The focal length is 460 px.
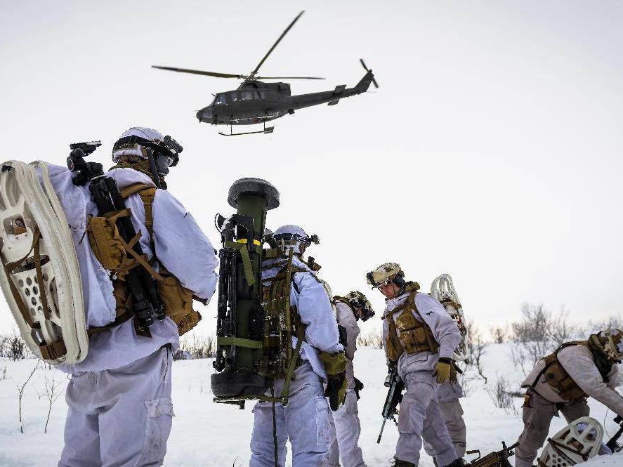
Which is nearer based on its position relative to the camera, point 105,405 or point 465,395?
point 105,405

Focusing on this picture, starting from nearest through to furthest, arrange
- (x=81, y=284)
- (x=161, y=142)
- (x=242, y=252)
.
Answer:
1. (x=81, y=284)
2. (x=161, y=142)
3. (x=242, y=252)

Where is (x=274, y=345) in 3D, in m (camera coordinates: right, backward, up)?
(-0.30, -3.63, -0.88)

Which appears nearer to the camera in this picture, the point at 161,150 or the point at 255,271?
the point at 161,150

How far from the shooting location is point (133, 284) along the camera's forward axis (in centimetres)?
207

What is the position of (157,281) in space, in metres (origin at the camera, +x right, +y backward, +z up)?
(-0.73, -2.17, -0.23)

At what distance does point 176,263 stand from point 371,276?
424 centimetres

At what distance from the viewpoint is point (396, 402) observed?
6.09 metres

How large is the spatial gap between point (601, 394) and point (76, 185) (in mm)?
5202

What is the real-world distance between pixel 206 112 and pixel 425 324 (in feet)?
42.9

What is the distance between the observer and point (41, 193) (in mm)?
1826

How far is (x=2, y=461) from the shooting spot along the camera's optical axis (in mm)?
4185

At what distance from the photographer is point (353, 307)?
281 inches

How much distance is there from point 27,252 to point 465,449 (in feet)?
19.7

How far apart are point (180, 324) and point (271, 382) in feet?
4.59

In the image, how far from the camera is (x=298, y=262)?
402cm

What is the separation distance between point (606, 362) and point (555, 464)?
149 cm

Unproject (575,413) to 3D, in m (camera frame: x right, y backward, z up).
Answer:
(3.06, -5.58, -2.09)

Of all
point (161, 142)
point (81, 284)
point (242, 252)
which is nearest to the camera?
point (81, 284)

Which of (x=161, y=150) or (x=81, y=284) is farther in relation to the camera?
(x=161, y=150)

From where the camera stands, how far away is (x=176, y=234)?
218 centimetres

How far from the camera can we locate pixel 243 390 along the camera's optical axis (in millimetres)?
3215

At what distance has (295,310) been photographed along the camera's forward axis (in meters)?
3.78
